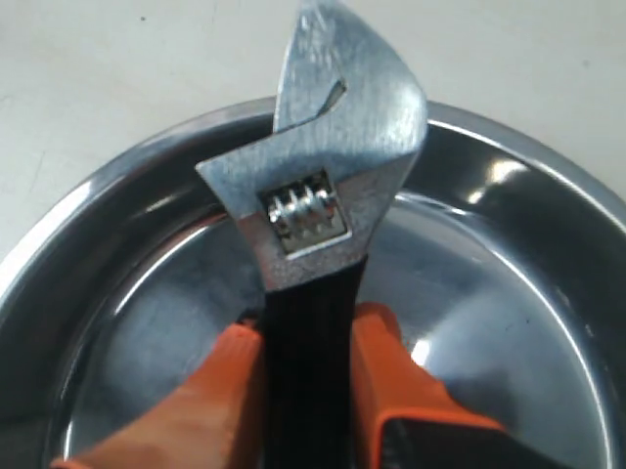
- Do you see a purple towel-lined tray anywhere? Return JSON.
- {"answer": false}
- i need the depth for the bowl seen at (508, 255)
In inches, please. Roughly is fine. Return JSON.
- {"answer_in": 7}
